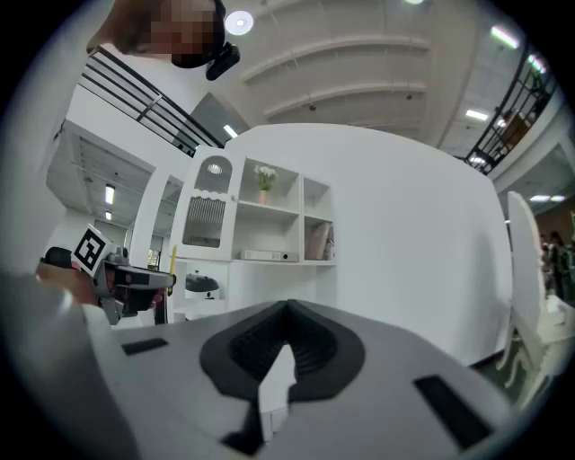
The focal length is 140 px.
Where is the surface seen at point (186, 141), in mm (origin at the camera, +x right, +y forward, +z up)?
(-2241, 2241, 1976)

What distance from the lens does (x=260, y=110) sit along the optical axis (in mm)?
3710

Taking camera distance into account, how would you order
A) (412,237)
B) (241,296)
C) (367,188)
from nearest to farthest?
(412,237), (367,188), (241,296)

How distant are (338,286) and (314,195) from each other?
78.7 centimetres

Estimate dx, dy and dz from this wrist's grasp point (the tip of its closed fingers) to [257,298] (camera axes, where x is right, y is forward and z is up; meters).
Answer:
(-0.321, 1.223, -0.659)

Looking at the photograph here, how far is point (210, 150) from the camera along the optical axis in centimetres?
67.7

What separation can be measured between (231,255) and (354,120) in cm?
461.8

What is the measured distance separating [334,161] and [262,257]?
1.18 metres

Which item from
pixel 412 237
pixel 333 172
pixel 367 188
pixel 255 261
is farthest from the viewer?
pixel 333 172

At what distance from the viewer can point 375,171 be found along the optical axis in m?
1.07

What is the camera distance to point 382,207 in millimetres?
953

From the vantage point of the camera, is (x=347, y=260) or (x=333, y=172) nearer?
(x=347, y=260)

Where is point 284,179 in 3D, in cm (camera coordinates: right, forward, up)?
(-3.1, 99.5, 39.7)

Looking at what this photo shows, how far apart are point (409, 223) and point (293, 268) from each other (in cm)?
105.4

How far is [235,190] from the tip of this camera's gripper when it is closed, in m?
0.71

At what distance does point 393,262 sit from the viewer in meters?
0.81

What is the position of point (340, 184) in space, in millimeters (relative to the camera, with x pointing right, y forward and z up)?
(471, 1137, 419)

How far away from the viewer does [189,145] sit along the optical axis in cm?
232.7

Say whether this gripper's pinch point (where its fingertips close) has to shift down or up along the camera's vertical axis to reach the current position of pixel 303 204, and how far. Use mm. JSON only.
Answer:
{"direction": "up", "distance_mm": 234}

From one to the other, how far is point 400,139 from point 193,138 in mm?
3702

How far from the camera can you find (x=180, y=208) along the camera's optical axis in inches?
21.99

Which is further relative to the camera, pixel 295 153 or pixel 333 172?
pixel 295 153

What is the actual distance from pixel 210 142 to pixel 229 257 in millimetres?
3255

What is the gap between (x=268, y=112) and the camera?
3758mm

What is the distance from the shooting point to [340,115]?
10.482ft

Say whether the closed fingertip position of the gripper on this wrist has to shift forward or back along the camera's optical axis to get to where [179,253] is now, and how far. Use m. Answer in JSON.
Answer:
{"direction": "forward", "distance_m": 0.417}

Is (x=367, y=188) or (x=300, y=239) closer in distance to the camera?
(x=300, y=239)
